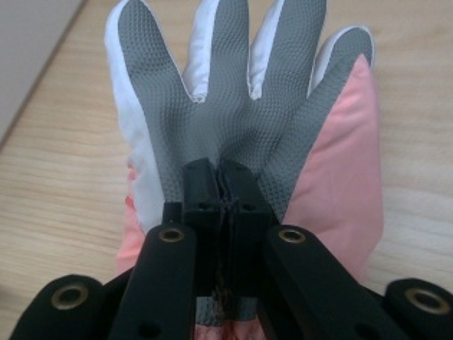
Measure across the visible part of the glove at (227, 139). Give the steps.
True size ≈ 10.7 cm
Opposite edges: (125, 139), (377, 139)
Size in the image = 377 - 125 = 252 px
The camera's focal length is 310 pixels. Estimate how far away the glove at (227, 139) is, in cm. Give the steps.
Distance from the camera = focal length * true size / size in the image = 310 * 10.7 / 252 = 13.2 cm
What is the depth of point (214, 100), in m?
0.13
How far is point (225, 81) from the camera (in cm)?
13.7
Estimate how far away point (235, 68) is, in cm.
14.0
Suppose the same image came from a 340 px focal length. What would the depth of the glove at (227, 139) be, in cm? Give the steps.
Distance from the camera = focal length * true size / size in the image = 340 * 10.7 / 252 = 14.4 cm
